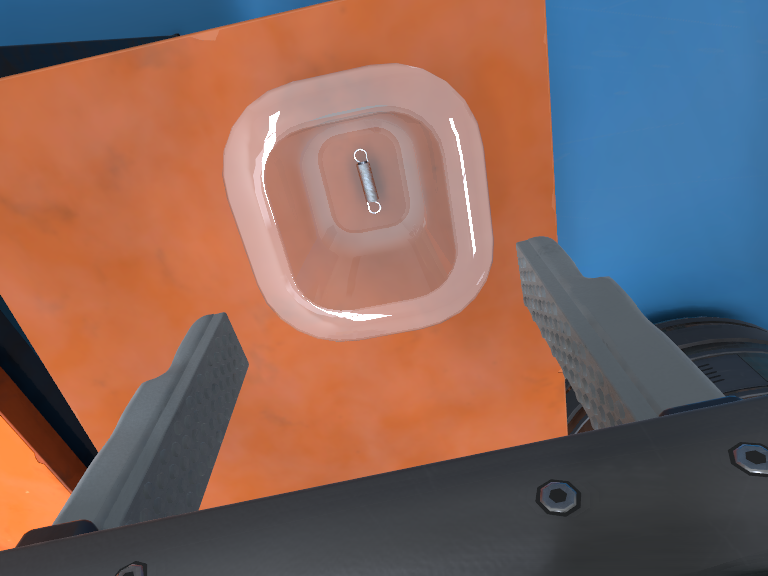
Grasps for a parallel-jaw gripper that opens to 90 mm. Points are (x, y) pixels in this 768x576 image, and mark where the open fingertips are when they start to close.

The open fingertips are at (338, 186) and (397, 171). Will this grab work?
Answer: Yes

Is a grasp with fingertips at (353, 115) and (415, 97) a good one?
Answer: No

